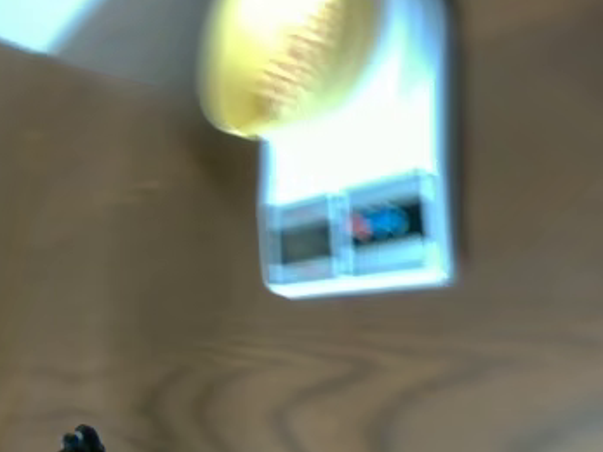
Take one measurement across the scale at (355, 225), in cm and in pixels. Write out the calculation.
Physical size: about 9.3 cm
Edge pixels: (283, 126), (448, 122)
Size in pixels = sqrt((448 - 283)^2 + (126 - 122)^2) = 165 px
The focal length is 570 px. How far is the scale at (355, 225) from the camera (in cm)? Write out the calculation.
Depth = focal length * physical size / size in pixels = 570 * 9.3 / 165 = 32.1 cm
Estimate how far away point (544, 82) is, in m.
0.291
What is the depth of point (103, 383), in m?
0.624
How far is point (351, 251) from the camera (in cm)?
35.0
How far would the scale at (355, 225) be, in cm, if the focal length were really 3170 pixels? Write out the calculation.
Depth = focal length * physical size / size in pixels = 3170 * 9.3 / 165 = 178.7 cm
